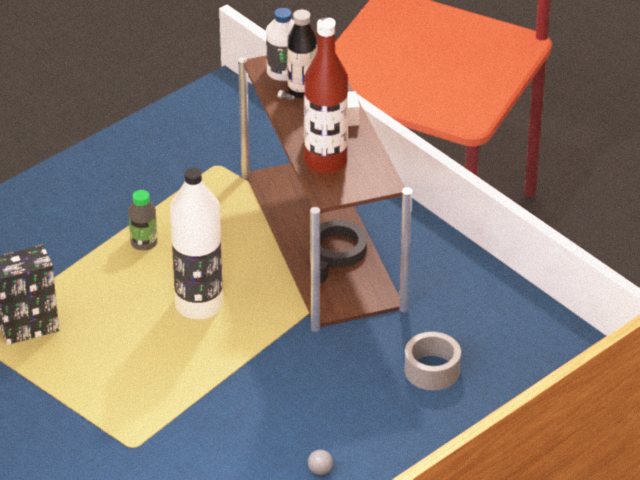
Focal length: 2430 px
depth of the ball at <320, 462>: 4.1 m
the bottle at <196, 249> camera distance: 4.3 m
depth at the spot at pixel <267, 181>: 4.7 m
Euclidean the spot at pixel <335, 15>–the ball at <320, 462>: 2.4 m
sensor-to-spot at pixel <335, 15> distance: 6.3 m
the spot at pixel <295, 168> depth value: 4.3 m
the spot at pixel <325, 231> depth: 4.6 m
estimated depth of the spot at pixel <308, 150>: 4.3 m
